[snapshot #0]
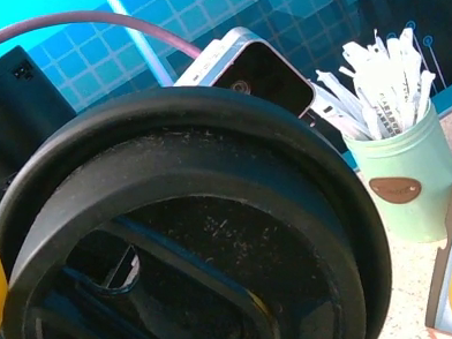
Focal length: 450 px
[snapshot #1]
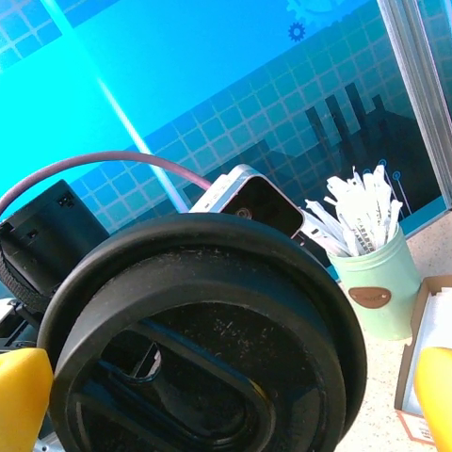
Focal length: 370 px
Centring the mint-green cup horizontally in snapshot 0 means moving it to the left.
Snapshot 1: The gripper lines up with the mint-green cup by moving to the right.
